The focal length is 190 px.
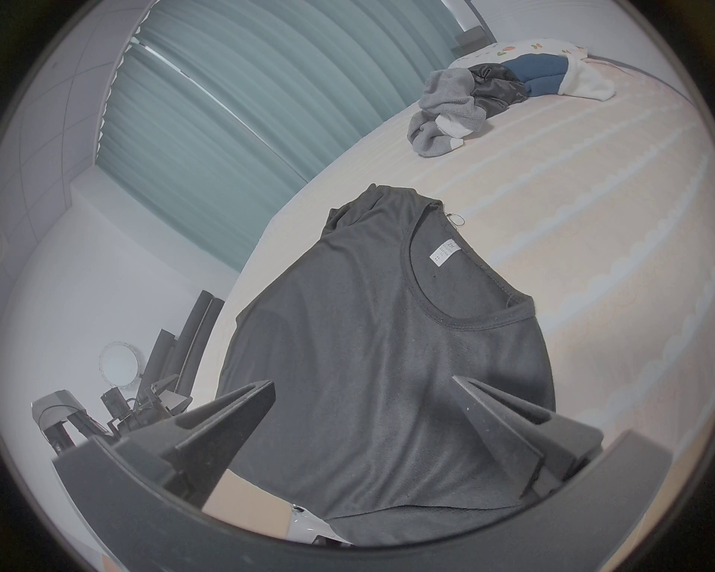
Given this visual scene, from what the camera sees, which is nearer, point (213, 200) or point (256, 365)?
point (256, 365)

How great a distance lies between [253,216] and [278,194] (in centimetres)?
43.4

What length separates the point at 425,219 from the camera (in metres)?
0.237

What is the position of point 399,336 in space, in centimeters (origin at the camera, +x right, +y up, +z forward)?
(4.1, -4.9, 18.1)

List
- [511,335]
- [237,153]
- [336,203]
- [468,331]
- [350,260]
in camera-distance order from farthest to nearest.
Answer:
1. [237,153]
2. [336,203]
3. [350,260]
4. [468,331]
5. [511,335]

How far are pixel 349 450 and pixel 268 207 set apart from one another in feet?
6.698

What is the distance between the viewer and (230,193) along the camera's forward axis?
1604 millimetres

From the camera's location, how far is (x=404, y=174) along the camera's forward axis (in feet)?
1.183

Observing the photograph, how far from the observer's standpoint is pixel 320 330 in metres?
0.267

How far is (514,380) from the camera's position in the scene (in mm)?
100

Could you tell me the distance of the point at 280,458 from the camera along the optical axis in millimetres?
189

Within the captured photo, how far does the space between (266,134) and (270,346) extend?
168.0cm

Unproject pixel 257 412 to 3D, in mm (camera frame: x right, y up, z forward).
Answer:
(-46, -58, 73)

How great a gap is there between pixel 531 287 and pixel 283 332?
35.5cm

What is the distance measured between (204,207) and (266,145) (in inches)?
42.52

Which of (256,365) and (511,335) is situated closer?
(511,335)

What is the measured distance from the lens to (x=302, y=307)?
13.09 inches

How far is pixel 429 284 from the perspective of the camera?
0.190 metres

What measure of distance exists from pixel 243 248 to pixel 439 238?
100.00 inches

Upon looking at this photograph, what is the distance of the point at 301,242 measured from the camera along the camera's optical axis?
55.5 cm

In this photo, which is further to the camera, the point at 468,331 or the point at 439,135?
the point at 439,135

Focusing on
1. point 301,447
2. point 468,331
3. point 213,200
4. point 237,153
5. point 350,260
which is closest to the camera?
point 468,331

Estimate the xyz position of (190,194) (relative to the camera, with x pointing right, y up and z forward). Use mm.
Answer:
(-1802, 993, 1558)
